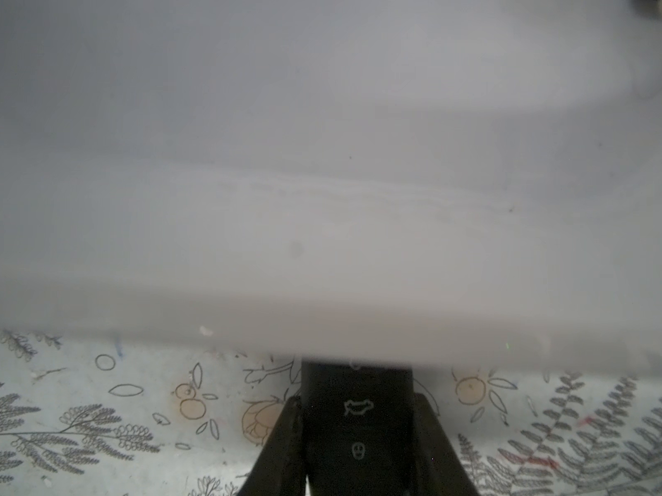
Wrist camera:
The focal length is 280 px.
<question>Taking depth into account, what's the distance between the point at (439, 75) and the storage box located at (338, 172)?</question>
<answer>0.037 m</answer>
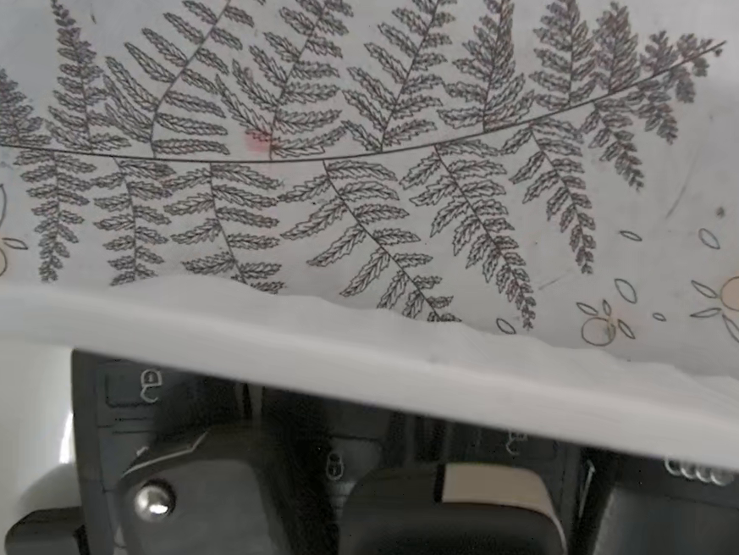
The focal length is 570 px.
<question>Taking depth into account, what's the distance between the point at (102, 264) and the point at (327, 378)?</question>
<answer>0.090 m</answer>
